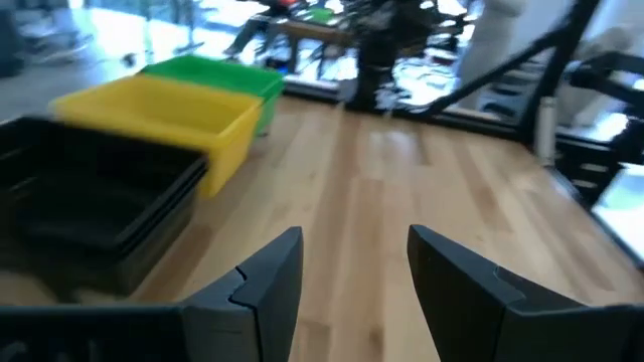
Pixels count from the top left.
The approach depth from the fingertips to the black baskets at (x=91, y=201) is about 163 mm.
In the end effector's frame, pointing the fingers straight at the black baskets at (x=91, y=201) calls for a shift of 215 mm to the left and 55 mm down.
